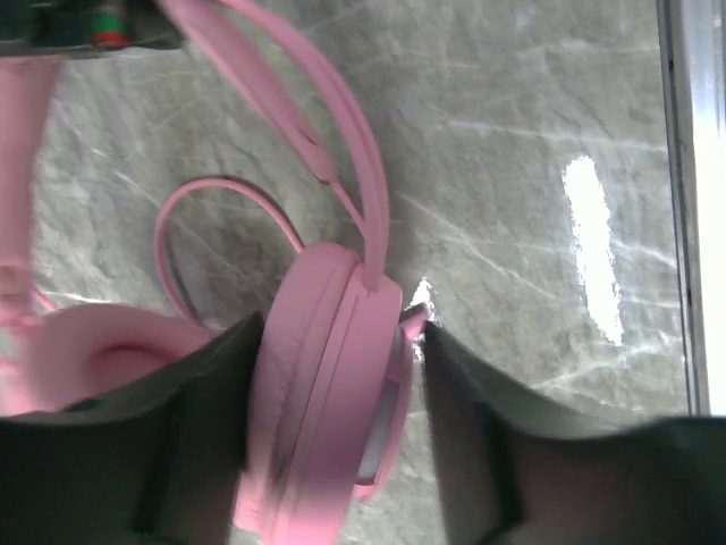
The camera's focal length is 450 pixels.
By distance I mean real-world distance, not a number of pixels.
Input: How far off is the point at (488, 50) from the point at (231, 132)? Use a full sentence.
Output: The real-world distance between the point at (231, 132) and the point at (488, 50) is approximately 126 millimetres.
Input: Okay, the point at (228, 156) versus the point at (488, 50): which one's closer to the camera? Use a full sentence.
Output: The point at (228, 156) and the point at (488, 50) differ in depth, and the closer of them is the point at (488, 50).
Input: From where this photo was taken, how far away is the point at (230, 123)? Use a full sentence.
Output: The distance between the lens and the point at (230, 123) is 220 millimetres.
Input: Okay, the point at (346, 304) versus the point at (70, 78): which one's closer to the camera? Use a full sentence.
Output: Of the point at (346, 304) and the point at (70, 78), the lower depth value goes to the point at (346, 304).
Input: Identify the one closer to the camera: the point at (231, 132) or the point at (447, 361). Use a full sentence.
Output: Between the point at (231, 132) and the point at (447, 361), the one more in the foreground is the point at (447, 361).
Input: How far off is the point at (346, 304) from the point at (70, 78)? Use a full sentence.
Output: Measured point to point, the point at (70, 78) and the point at (346, 304) are 208 millimetres apart.
